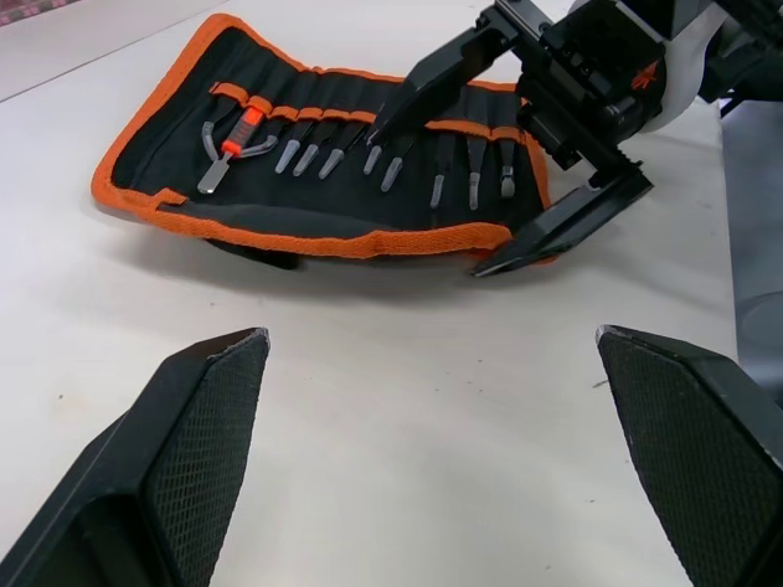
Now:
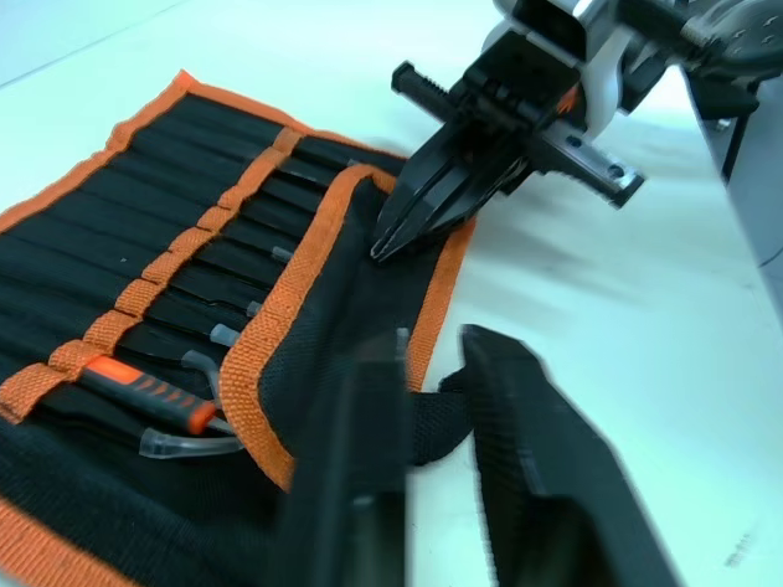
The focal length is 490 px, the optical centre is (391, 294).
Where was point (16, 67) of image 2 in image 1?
[113, 41]
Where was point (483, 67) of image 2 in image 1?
moved
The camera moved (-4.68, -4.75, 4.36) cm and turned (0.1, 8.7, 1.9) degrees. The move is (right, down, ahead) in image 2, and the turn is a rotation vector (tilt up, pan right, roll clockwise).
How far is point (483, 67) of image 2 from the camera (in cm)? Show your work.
In image 1: it moved, so can't triangulate
Depth by eye ~ 19.8 cm
